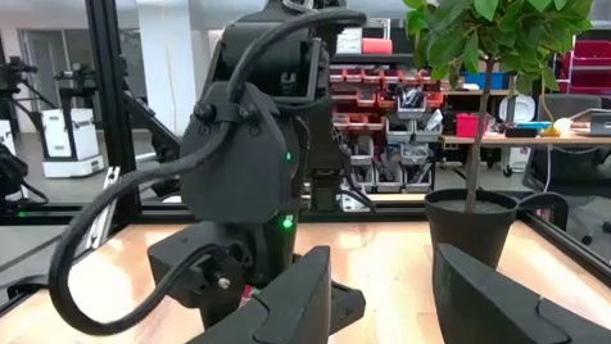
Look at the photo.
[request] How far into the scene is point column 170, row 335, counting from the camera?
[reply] 0.432 meters
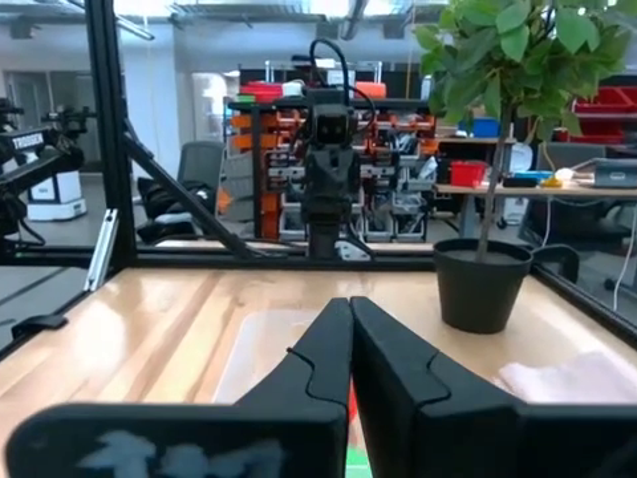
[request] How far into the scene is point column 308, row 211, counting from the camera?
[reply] 0.747 meters
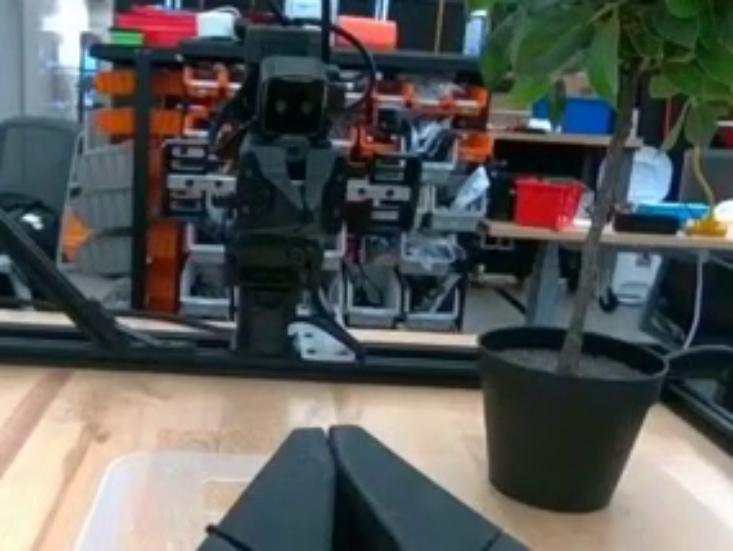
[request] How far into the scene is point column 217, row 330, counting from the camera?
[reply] 0.804 meters
